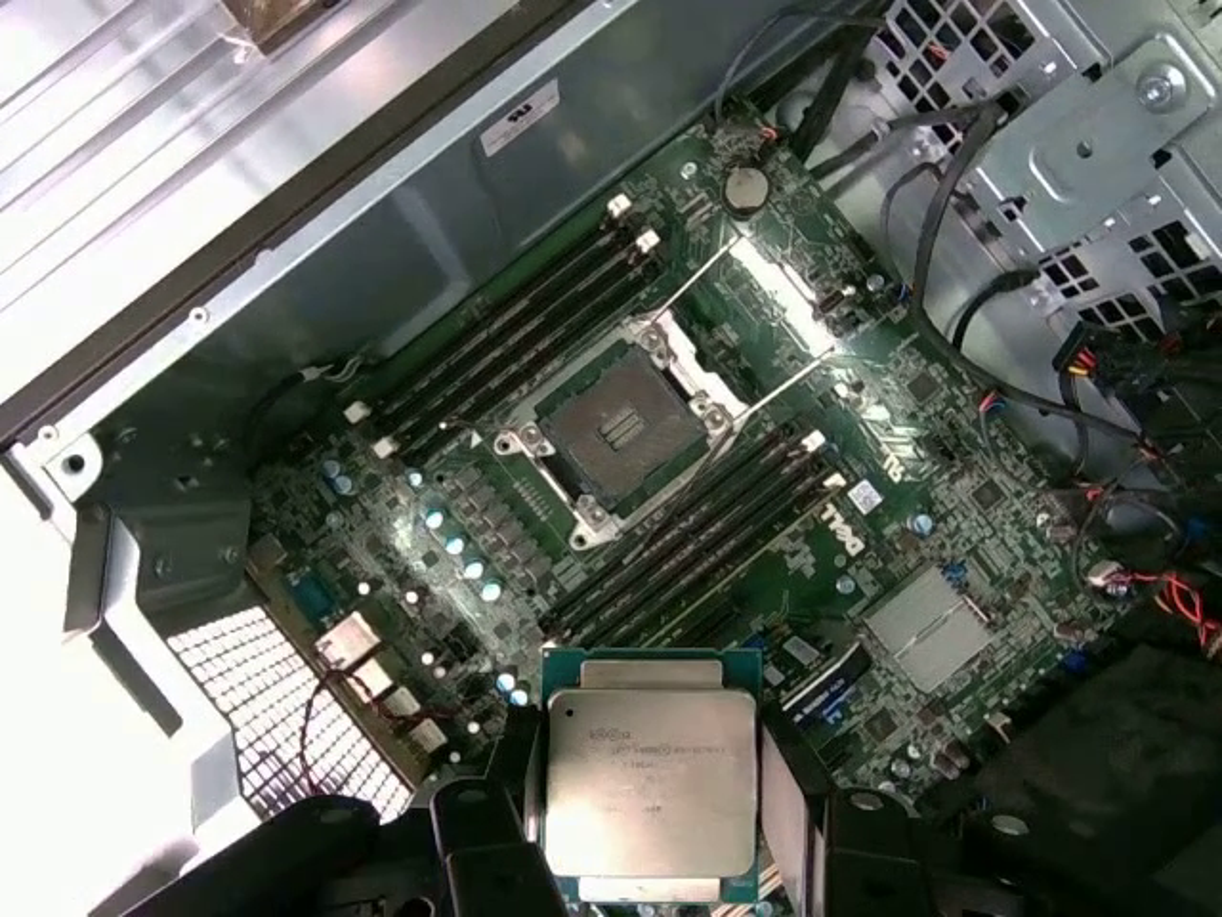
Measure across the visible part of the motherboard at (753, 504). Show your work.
True size ≈ 29.9 cm
Edges: (416, 763), (941, 362)
Apparent size = sqrt((941 - 416)^2 + (763 - 362)^2) = 661 px
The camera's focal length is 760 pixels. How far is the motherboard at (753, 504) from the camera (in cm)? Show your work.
Depth = focal length * true size / apparent size = 760 * 29.9 / 661 = 34.4 cm
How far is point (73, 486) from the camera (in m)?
0.197
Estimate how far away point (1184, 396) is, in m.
0.278
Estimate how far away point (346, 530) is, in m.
0.345
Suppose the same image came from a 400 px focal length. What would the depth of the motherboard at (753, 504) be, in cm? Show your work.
Depth = focal length * true size / apparent size = 400 * 29.9 / 661 = 18.1 cm
